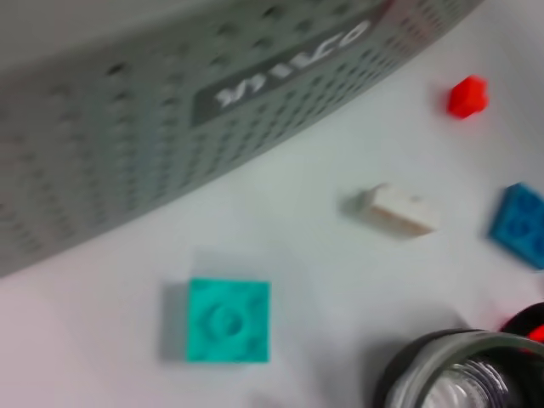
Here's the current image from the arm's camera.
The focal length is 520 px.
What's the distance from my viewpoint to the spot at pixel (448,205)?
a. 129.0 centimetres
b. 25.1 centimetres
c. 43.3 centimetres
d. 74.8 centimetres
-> b
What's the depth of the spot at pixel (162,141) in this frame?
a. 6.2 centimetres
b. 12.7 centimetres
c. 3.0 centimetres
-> b
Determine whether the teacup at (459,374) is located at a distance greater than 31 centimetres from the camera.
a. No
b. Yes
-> a
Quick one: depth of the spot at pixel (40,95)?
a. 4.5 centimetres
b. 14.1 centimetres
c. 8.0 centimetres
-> c
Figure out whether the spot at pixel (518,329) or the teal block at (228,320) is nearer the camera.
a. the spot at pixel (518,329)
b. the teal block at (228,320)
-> b
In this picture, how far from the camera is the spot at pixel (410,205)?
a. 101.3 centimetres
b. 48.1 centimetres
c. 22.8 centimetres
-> c
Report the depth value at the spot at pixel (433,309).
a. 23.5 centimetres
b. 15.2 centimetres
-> a
